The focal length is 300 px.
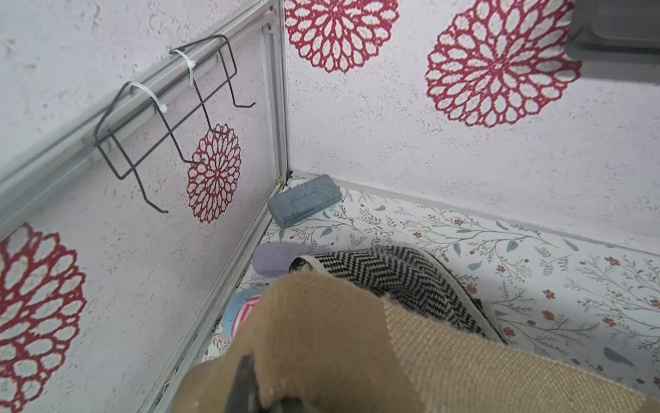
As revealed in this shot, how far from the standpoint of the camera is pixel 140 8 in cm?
29.0

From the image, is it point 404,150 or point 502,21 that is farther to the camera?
point 404,150

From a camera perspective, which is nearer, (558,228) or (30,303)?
(30,303)

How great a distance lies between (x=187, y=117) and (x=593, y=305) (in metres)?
0.675

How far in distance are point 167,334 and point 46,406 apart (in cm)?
18.4

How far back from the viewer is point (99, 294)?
1.058ft

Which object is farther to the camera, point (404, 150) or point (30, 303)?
point (404, 150)

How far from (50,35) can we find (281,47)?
1.396 feet

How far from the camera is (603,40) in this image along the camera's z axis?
0.410m

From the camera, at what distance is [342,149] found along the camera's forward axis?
71.4 centimetres

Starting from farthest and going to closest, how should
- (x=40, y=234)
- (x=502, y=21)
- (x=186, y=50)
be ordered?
(x=502, y=21)
(x=186, y=50)
(x=40, y=234)

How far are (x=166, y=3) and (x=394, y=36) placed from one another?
0.367 m

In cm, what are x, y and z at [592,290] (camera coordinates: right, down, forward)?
(41.1, 12.4, 58.2)

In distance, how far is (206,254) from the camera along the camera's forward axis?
530 millimetres

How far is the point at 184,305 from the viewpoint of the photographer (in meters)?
0.498

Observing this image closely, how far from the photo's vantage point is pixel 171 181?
0.396m

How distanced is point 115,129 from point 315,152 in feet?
1.627

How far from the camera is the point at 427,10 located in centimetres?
50.2

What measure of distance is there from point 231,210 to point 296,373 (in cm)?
53.5

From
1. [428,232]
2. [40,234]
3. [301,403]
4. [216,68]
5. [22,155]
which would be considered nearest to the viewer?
[301,403]

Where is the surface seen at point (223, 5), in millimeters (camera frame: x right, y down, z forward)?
(-159, -280, 422)

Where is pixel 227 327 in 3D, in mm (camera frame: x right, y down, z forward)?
(-171, 187, 481)

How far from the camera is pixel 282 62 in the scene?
23.58 inches
